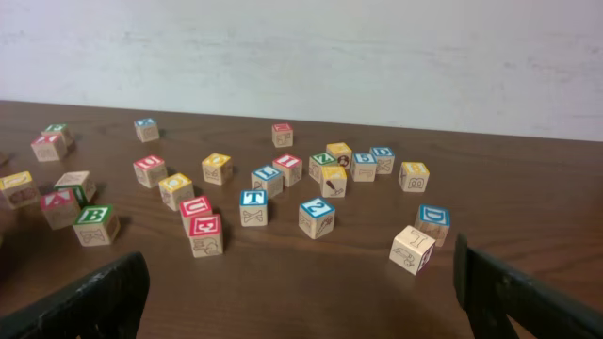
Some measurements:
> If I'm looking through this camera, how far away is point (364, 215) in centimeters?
About 37.9 centimeters
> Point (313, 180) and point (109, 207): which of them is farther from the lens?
Point (313, 180)
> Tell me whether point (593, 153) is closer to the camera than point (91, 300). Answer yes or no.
No
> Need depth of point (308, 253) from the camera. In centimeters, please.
About 32.2 centimeters
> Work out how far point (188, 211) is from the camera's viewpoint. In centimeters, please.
About 32.8 centimeters
